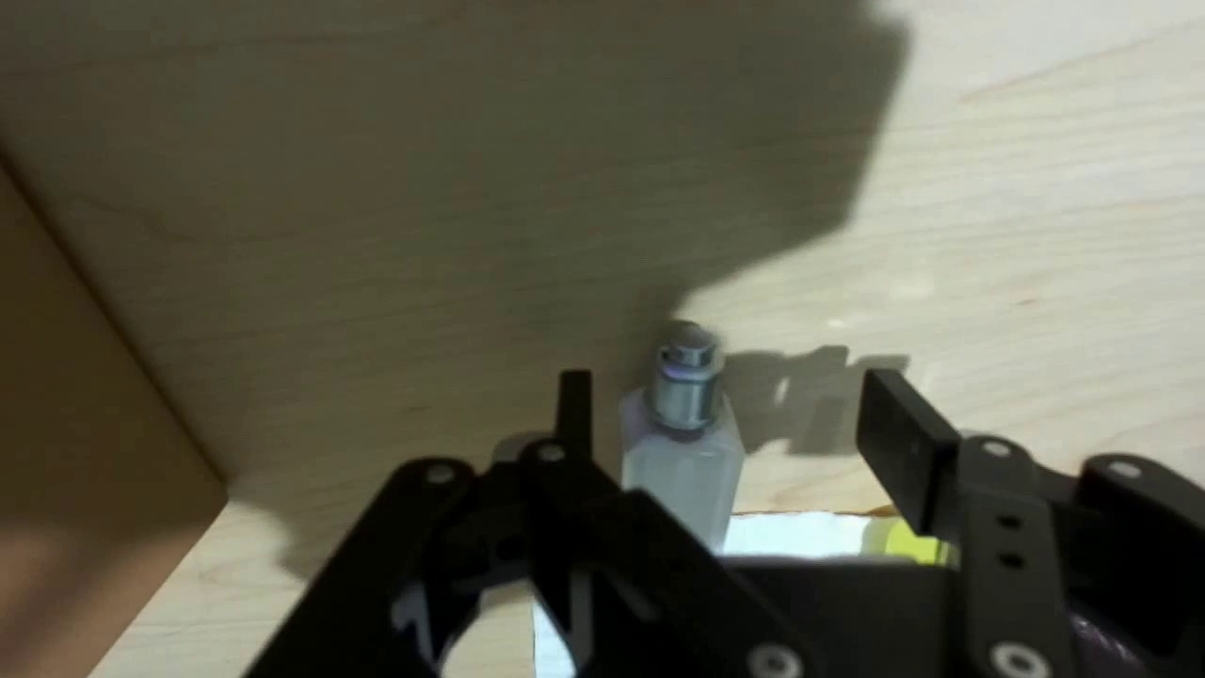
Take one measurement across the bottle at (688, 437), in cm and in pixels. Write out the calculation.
True size ≈ 3.0 cm
Endpoints: (622, 439), (739, 437)
Size in pixels = √((739 − 622)² + (439 − 437)²) = 117 px
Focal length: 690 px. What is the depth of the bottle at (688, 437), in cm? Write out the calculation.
Depth = focal length × true size / size in pixels = 690 × 3.0 / 117 = 17.7 cm
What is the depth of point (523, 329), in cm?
17.1
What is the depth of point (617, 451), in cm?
19.9
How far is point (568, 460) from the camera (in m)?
0.119
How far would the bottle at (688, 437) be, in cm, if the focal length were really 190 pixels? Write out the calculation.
Depth = focal length × true size / size in pixels = 190 × 3.0 / 117 = 4.9 cm
